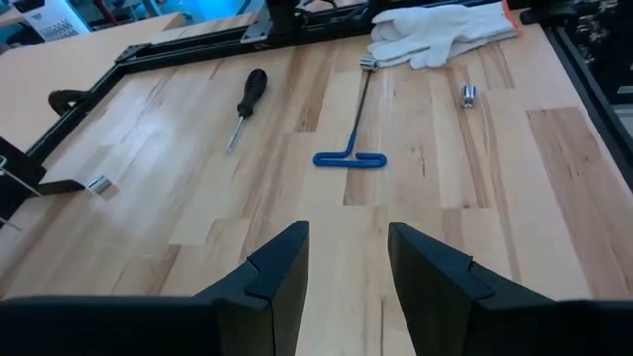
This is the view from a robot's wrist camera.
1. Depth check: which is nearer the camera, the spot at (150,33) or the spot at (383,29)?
The spot at (383,29).
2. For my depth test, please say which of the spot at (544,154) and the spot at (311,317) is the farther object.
The spot at (544,154).
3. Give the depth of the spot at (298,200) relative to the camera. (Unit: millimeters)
325 millimeters.
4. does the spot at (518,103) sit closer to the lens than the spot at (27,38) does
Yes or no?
Yes.
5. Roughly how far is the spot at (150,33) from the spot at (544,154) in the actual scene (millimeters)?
923 millimeters.
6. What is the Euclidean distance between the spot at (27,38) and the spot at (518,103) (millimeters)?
3700 millimeters.
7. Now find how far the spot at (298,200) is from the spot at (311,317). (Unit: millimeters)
118 millimeters.
